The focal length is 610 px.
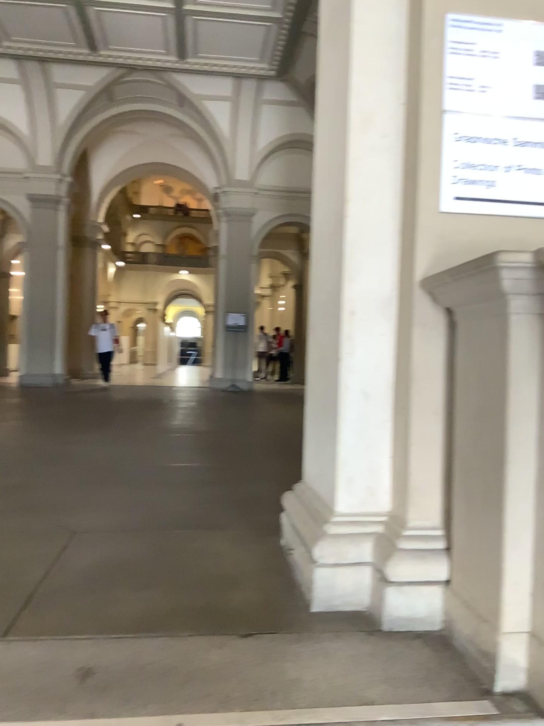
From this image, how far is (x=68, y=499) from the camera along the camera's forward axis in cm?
310

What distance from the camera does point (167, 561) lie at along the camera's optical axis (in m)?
2.22

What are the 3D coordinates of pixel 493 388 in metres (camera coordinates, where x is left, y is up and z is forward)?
(-0.58, -0.09, 1.58)

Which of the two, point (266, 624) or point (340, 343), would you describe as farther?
point (340, 343)

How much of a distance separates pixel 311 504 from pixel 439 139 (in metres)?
1.29

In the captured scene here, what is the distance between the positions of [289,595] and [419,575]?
1.50 ft

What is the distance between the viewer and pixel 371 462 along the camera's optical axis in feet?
6.41

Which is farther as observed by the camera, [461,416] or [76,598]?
[76,598]

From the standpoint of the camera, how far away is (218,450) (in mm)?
4758

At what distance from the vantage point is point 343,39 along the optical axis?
6.44ft

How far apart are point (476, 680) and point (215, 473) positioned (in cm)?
258

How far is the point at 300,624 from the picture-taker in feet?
5.79

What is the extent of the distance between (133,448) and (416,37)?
3571mm

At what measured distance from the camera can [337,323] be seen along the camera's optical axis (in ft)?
6.42

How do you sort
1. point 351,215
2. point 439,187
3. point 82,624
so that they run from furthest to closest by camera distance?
point 351,215, point 439,187, point 82,624

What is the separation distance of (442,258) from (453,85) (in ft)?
1.75

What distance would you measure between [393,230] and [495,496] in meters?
0.89

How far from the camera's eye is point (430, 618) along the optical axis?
1705mm

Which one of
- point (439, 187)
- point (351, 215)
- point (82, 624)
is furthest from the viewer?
point (351, 215)

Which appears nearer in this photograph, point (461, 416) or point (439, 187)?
point (461, 416)

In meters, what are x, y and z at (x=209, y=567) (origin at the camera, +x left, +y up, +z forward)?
(0.22, -0.76, 2.18)

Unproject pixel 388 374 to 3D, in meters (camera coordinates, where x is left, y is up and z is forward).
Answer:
(-0.38, -0.06, 1.94)

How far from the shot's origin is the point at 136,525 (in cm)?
268
